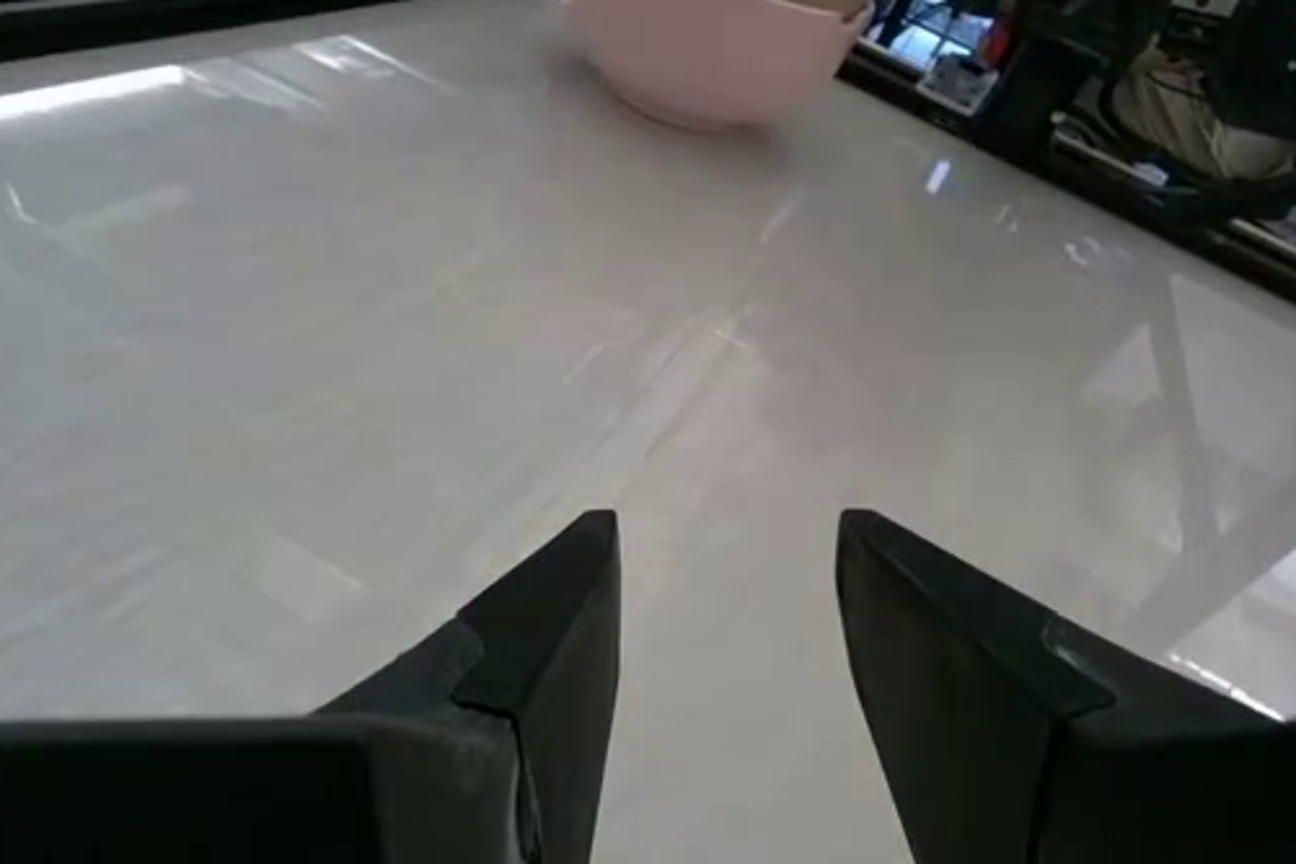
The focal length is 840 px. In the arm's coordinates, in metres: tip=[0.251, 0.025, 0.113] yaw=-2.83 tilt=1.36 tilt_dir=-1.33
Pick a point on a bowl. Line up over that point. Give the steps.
Bowl: pixel (715, 53)
Spot straight below the gripper: below the image
Error right in the image ≈ 0.026 m
Error up in the image ≈ 0.417 m
Image right, in the arm's axes = (cos(yaw), sin(yaw)) = (cos(-2.83), sin(-2.83)) = (-0.952, -0.307)
Image up, in the arm's axes = (-sin(yaw), cos(yaw)) = (0.307, -0.952)
Move = error right × image right + error up × image up = 0.026 × (-0.952, -0.307) + 0.417 × (0.307, -0.952) = (0.103, -0.405) m
New position = tip + move = (0.251, 0.025) + (0.103, -0.405) = (0.354, -0.380) m
Distance to move = √(0.103² + (-0.405)²) = 0.418 m
Lined up already (within 0.02 m)? 0.418 ≥ 0.02, so no
